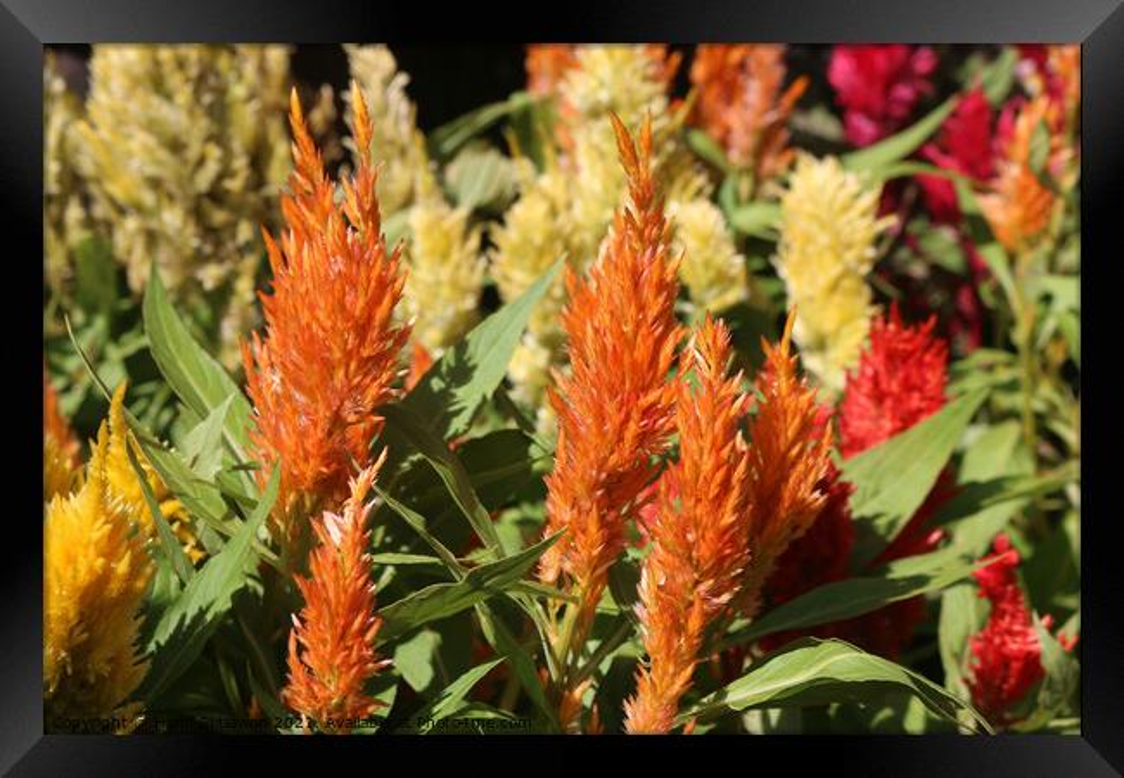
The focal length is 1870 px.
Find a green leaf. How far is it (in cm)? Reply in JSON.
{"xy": [825, 683], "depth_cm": 50.4}
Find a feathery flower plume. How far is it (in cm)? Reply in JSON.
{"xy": [325, 332], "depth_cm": 45.7}
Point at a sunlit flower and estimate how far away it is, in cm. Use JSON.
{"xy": [613, 384], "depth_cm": 45.4}
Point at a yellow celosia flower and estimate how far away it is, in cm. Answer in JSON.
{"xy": [187, 166], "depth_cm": 77.4}
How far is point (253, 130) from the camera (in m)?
0.81
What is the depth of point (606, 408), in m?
0.46
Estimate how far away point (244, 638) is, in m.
0.53
